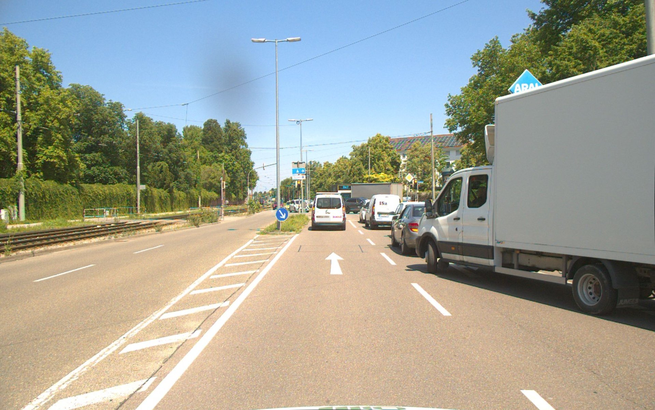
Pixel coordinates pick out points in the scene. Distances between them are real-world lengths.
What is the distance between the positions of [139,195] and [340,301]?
6127 centimetres

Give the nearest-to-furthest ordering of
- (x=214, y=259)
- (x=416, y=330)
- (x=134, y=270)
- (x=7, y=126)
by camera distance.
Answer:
1. (x=416, y=330)
2. (x=134, y=270)
3. (x=214, y=259)
4. (x=7, y=126)

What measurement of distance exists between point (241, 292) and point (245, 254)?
654 centimetres

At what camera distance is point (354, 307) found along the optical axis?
313 inches

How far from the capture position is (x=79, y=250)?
18.7 m

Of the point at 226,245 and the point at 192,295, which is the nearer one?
the point at 192,295

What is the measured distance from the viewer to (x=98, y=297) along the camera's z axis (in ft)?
28.6

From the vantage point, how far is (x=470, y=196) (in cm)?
1091

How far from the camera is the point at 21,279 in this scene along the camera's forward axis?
11218 mm

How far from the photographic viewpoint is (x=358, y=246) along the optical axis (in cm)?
1890

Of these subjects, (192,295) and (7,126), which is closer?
(192,295)

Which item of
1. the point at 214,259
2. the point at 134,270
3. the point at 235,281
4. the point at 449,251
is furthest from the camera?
the point at 214,259

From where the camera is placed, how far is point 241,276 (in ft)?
36.5

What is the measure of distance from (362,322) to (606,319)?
334cm

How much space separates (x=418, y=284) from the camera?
1027cm

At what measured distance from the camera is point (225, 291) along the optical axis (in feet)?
30.3

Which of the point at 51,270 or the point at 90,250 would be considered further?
the point at 90,250

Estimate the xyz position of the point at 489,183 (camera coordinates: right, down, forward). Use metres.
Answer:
(2.87, -0.32, 10.08)

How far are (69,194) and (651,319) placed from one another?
47.3 metres

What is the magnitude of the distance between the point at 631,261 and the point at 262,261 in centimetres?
859

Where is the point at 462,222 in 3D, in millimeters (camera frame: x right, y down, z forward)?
(2585, 401, 10967)

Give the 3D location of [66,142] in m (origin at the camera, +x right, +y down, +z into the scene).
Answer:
(-22.64, -4.77, 46.78)

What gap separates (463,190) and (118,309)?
6.61 metres
